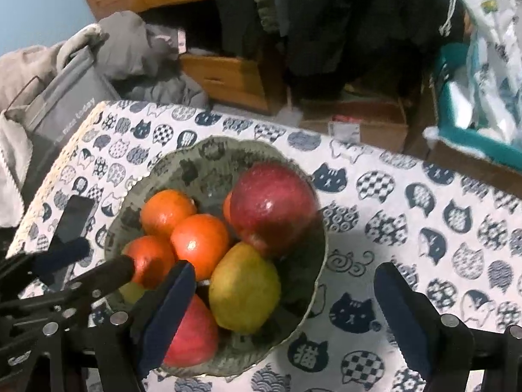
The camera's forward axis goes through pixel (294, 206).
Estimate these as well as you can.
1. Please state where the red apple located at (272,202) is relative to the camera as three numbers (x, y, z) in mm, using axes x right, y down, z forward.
[-8, 5, 191]
